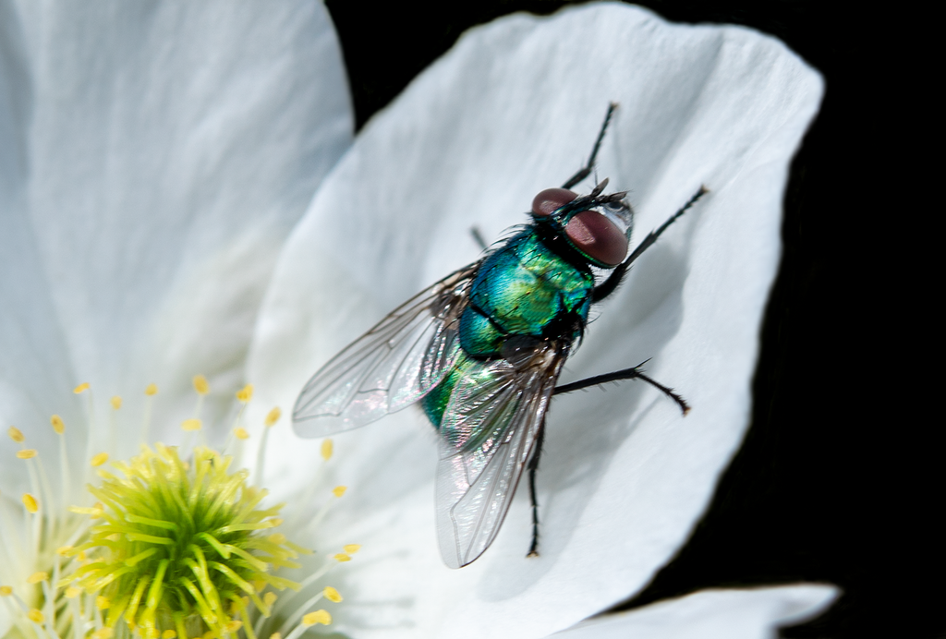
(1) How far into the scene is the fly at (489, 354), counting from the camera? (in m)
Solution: 0.040m
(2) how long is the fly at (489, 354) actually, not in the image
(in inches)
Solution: 0.5in
